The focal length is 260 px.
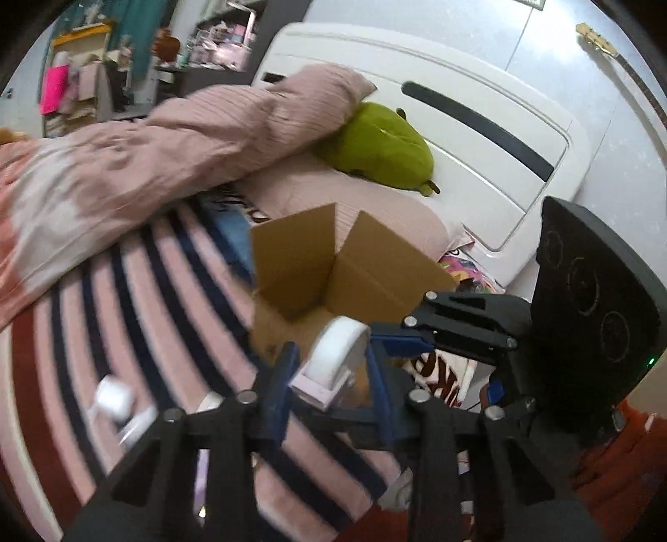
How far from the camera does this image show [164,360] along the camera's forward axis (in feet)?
0.86

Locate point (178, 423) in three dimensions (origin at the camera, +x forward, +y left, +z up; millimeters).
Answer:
(63, 51, -46)

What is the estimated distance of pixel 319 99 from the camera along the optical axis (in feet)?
1.51

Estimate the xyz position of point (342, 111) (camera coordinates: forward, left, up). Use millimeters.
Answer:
(518, -22, 411)

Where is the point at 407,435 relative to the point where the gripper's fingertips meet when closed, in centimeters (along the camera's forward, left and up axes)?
(-6.3, -2.4, -1.3)

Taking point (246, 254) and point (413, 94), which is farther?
point (413, 94)

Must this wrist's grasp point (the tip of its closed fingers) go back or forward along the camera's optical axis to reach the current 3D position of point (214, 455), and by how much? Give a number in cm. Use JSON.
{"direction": "back", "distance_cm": 7.7}

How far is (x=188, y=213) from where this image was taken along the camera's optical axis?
0.47 m

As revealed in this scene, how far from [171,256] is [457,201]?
0.72m

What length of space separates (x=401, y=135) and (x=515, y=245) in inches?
17.09

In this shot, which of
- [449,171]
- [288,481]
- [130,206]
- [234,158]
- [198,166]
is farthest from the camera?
[449,171]

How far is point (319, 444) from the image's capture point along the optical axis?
0.26 m

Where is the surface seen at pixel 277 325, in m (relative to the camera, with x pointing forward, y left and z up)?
(0.247, 0.055, -0.043)

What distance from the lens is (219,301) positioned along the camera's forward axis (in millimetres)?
356

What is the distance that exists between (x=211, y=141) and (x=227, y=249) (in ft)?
0.68

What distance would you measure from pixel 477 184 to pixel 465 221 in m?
0.12

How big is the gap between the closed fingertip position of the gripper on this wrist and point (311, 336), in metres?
0.23

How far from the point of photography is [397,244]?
11.71 inches

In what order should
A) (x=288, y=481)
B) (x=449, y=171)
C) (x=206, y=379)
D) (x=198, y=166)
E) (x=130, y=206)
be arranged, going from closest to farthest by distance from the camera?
(x=288, y=481) < (x=206, y=379) < (x=130, y=206) < (x=198, y=166) < (x=449, y=171)

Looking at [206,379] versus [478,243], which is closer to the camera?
[206,379]

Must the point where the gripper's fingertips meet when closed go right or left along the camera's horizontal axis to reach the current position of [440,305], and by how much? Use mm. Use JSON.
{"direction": "right", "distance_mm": 64}

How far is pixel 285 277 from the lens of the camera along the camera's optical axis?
11.42 inches

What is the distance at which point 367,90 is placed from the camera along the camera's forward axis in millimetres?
544

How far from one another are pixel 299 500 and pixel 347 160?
70.0 cm

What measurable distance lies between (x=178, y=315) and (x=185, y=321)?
15 mm

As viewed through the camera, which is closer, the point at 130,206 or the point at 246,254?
the point at 130,206

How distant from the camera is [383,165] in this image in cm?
59.2
